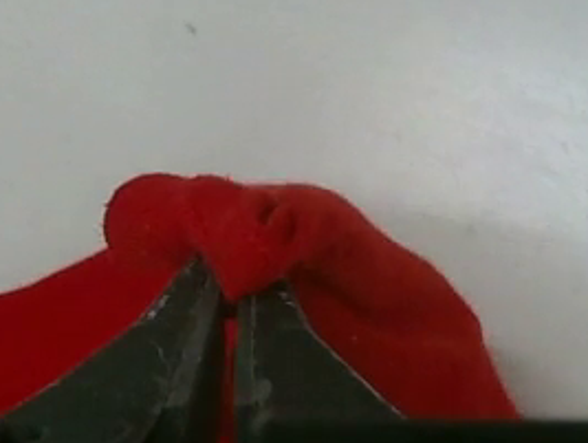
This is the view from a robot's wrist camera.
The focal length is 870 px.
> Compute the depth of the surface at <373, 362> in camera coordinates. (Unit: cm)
Seen from the camera, the surface at <373, 362> lies at a depth of 17.3 cm.
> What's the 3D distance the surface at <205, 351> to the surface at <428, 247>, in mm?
The 3D distance between the surface at <205, 351> and the surface at <428, 247> comes to 229 mm.
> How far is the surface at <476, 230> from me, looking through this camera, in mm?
The range from the camera to the surface at <476, 230> is 328 mm.
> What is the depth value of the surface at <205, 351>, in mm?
The depth of the surface at <205, 351> is 113 mm.
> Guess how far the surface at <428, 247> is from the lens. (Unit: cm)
The surface at <428, 247> sits 33.3 cm from the camera.
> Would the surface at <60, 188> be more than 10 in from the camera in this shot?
yes
